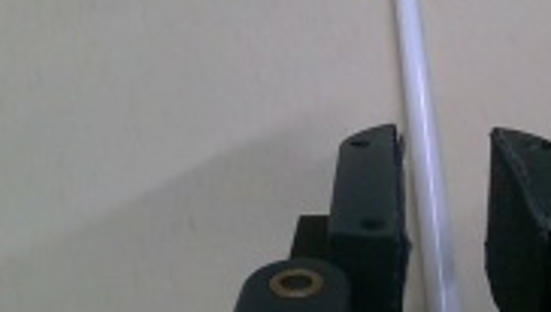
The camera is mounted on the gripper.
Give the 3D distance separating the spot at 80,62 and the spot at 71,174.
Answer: 2.1 cm
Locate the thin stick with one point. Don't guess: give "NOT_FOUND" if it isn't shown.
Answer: 425,186
